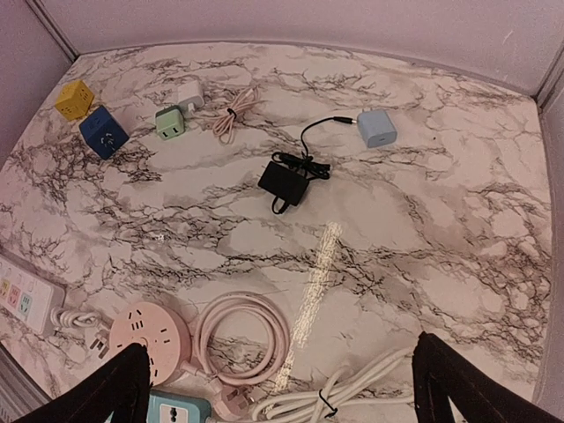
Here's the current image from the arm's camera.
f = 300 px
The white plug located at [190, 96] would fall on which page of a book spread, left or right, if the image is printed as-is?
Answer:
left
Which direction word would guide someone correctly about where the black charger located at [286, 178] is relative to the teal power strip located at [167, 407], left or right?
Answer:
right
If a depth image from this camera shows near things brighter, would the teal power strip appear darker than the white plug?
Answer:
no
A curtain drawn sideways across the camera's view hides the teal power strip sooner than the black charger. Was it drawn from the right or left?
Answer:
left
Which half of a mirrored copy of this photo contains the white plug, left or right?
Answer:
right
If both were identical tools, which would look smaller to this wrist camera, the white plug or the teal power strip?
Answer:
the white plug
